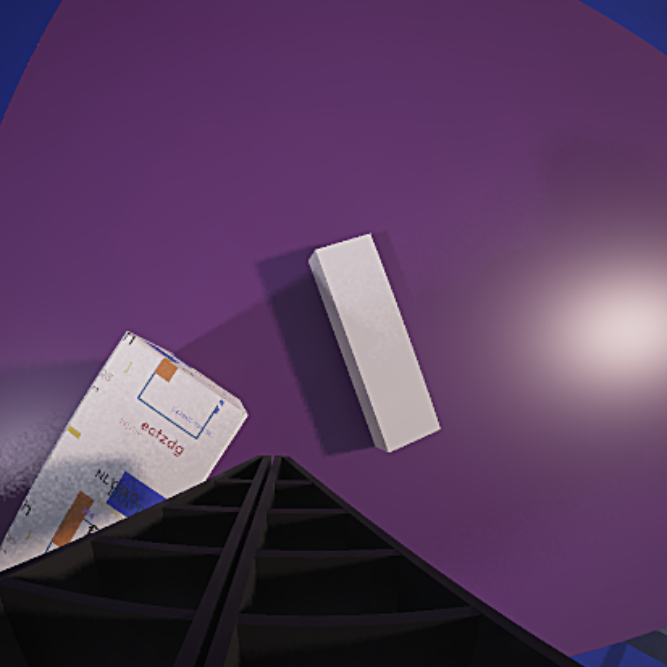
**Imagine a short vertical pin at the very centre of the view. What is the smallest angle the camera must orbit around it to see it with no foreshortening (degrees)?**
approximately 76°

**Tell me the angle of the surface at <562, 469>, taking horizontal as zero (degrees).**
approximately 0°

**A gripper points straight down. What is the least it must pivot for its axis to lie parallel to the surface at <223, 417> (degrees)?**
approximately 90°

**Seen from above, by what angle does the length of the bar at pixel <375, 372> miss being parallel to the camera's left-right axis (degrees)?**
approximately 70°

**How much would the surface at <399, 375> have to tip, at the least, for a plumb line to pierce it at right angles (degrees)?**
approximately 0°

